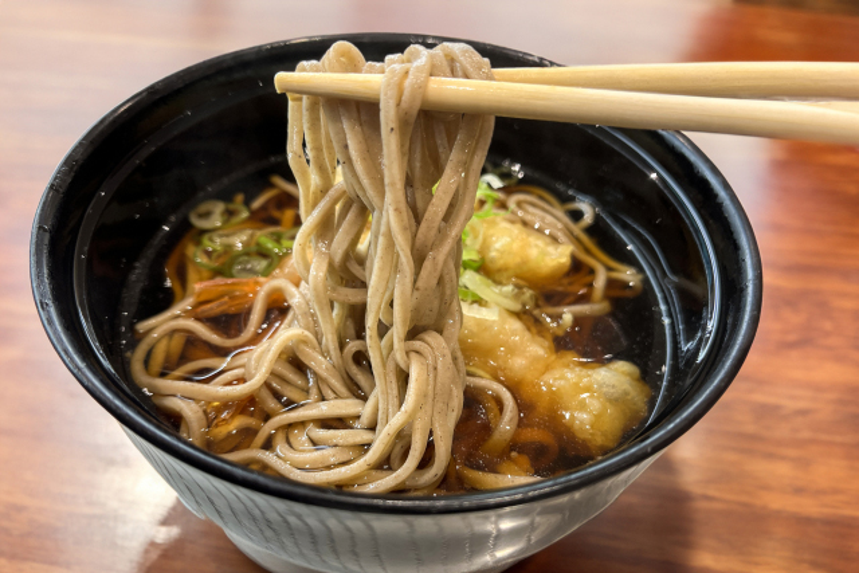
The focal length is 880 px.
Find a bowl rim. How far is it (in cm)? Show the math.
Position in the image: (384, 501)
Edges: (35, 281), (738, 361)
Span in pixels = sqrt((738 - 35)^2 + (361 - 281)^2) = 708 px
Physical span ≈ 16.0 cm
Distance = focal length * physical span / span in pixels = 880 * 16.0 / 708 = 19.9 cm
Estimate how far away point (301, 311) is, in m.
0.266
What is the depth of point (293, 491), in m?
0.182
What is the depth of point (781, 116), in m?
0.186
